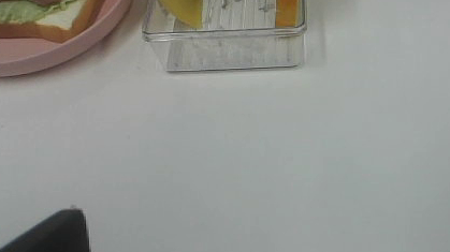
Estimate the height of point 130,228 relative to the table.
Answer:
Its height is 0 millimetres.
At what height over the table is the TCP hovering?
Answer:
The drop is 222 millimetres.
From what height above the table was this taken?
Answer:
The camera is at 334 millimetres.
